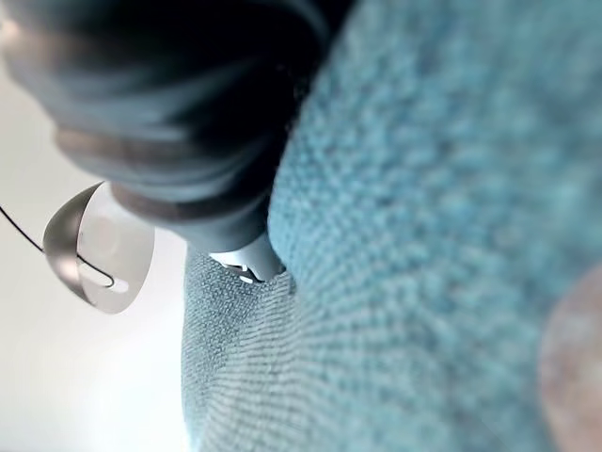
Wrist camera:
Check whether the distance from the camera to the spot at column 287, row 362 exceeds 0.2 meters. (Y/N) N
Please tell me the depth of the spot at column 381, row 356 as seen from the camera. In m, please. 0.068
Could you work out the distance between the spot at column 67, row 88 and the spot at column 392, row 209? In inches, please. 3.2
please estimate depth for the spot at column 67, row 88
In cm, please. 7.2
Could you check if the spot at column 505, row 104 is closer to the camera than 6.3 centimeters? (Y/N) Y
